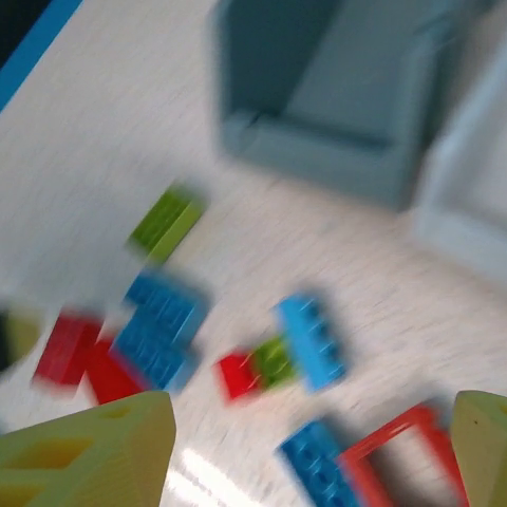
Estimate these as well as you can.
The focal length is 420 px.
Q: Teleop here, how wide is the long lime green brick at column 179, row 208 so I can set the jaws?
(a) 1.9 centimeters
(b) 6.9 centimeters
(c) 3.6 centimeters
(d) 1.0 centimeters
A: (c)
Q: What length does the blue brick at column 310, row 340 have?
(a) 12.1 centimeters
(b) 6.3 centimeters
A: (b)
Q: Estimate the distance from the camera to the long lime green brick at column 179, row 208.
(a) 72.5 centimeters
(b) 35.1 centimeters
(c) 17.0 centimeters
(d) 8.2 centimeters
A: (b)
Q: Please estimate the real-world length of the long lime green brick at column 179, row 208, taking its longest visible dimension.
(a) 20.4 centimeters
(b) 6.4 centimeters
(c) 11.4 centimeters
A: (b)
